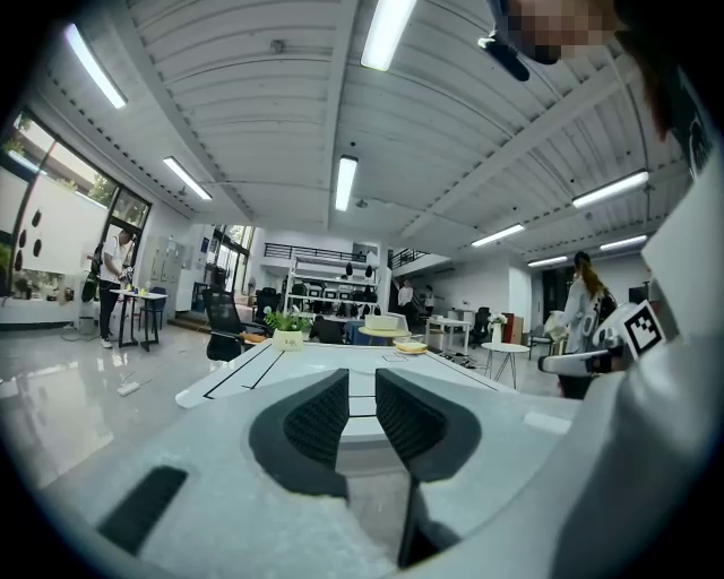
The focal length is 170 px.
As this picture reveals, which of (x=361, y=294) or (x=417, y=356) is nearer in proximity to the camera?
(x=417, y=356)

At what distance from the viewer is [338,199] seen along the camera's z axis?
8.013 ft

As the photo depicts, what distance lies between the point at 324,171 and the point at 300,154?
1.350ft

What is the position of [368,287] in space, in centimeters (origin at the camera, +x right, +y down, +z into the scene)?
(14.4, 7.8, 363.8)

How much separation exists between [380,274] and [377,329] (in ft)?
8.00

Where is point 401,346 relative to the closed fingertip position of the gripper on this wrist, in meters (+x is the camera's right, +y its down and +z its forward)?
(0.178, 0.241, 0.653)

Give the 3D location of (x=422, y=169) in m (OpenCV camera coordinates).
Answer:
(0.855, -1.617, 2.053)

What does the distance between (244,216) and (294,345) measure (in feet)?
13.43

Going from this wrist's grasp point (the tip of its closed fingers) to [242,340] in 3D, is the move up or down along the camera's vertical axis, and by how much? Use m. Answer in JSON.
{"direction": "down", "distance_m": 0.400}

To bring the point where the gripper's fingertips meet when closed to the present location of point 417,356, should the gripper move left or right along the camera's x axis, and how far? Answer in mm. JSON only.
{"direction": "right", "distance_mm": 242}

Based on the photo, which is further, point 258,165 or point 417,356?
point 258,165

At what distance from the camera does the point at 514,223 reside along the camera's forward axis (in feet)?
9.30

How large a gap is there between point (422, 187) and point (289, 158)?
2.07 metres

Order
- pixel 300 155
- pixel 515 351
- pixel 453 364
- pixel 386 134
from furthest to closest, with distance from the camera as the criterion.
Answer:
pixel 300 155
pixel 386 134
pixel 515 351
pixel 453 364

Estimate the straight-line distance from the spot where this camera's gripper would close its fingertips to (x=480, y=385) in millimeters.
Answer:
518

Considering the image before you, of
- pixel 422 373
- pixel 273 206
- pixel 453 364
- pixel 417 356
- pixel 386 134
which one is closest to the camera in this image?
pixel 422 373

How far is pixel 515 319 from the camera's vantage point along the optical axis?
3883mm

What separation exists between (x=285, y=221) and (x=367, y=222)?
2.02 m

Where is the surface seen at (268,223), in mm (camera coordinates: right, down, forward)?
(-2288, -1503, 3780)

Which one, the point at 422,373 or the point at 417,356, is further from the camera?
the point at 417,356

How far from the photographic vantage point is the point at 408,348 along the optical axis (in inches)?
28.51

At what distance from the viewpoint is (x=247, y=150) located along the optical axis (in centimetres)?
174.9

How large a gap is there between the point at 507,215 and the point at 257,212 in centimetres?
549.3

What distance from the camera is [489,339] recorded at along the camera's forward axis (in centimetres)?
412.2

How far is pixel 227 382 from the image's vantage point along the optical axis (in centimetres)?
30.4

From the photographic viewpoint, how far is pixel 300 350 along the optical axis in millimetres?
653

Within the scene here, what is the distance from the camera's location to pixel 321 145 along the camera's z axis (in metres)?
1.78
